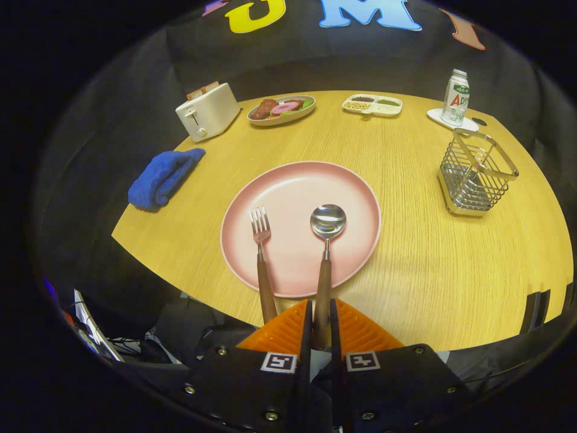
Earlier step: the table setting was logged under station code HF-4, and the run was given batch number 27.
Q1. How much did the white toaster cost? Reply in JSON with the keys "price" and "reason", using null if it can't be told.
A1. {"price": null, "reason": "The photo does not show what the toaster cost."}

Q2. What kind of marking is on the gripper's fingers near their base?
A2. Black-and-white square markers

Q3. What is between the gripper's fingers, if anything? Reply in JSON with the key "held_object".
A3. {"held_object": "spoon"}

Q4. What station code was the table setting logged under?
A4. HF-4

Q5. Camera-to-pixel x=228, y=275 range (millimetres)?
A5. 258 mm

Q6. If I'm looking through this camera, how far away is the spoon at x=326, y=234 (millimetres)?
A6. 236 mm

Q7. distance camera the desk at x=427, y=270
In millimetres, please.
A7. 178 mm

